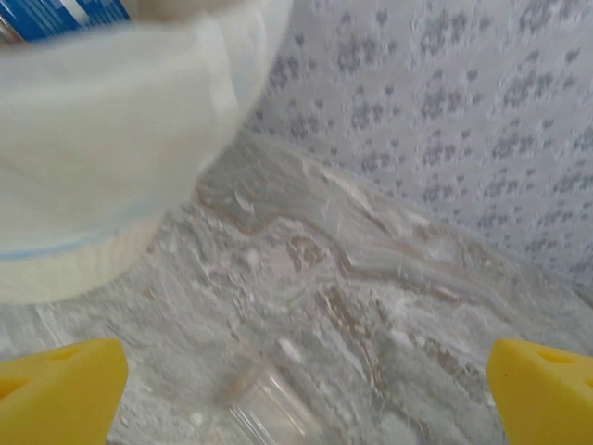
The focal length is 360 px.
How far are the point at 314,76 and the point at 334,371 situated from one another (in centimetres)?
33.9

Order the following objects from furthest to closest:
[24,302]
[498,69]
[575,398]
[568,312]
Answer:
1. [568,312]
2. [498,69]
3. [24,302]
4. [575,398]

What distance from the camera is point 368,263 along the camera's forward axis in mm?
491

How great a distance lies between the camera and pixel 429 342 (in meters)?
0.483

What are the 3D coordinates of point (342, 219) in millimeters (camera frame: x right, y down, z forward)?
(57, -5, 502)

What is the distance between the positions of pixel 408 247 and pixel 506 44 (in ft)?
0.928

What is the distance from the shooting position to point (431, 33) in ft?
1.157

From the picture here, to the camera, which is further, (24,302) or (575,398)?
(24,302)

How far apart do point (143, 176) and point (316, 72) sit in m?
0.333

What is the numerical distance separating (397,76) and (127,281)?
357 mm

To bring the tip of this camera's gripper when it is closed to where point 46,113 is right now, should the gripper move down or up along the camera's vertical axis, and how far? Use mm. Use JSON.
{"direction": "up", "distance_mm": 63}

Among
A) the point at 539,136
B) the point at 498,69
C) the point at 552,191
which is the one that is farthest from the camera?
the point at 552,191

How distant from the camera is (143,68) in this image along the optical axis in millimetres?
102

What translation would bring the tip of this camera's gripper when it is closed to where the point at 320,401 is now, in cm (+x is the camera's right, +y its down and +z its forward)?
(1.9, 15.8, 29.8)

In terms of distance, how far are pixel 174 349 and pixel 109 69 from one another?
0.310 m

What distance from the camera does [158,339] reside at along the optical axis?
34.9cm

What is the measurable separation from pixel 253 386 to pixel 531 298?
50.0 centimetres

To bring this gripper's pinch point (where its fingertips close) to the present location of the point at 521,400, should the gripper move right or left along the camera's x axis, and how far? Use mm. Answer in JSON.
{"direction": "right", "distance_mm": 48}

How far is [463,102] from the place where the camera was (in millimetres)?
412

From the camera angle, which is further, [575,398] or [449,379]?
[449,379]

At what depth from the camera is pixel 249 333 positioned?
388 mm

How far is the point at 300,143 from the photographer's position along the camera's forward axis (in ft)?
1.708

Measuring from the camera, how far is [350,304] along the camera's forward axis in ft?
1.493

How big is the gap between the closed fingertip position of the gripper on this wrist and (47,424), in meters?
0.055

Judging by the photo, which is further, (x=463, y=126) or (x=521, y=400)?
(x=463, y=126)

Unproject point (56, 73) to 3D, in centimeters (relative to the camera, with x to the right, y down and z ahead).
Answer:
(-6.4, -3.9, 9.4)

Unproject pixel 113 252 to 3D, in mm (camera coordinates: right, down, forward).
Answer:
(-137, 22, 263)
